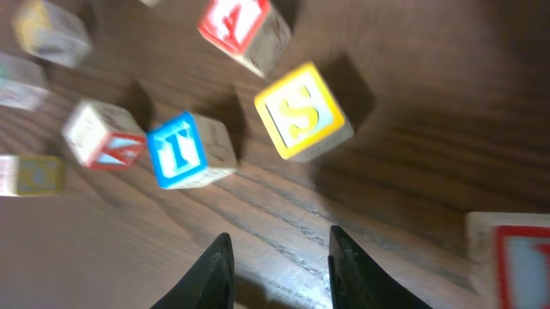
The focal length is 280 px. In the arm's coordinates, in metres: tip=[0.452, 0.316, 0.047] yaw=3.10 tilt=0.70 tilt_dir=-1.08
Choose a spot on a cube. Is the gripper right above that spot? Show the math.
Cube: pixel (193, 159)
Going straight down, the gripper lands at: (309, 237)
Offset right in the image ≈ -0.048 m
Offset up in the image ≈ 0.037 m
Image right, in the arm's axes = (cos(yaw), sin(yaw)) = (cos(3.10), sin(3.10)) = (-0.999, 0.042)
Image up, in the arm's axes = (-sin(yaw), cos(yaw)) = (-0.042, -0.999)
Move = offset right × image right + offset up × image up = -0.048 × (-0.999, 0.042) + 0.037 × (-0.042, -0.999) = (0.046, -0.039) m
New position = tip + move = (0.452, 0.316) + (0.046, -0.039) = (0.498, 0.277) m
Distance to move = √(0.046² + (-0.039)²) = 0.060 m
Lined up (within 0.02 m)? 0.060 ≥ 0.02, so no
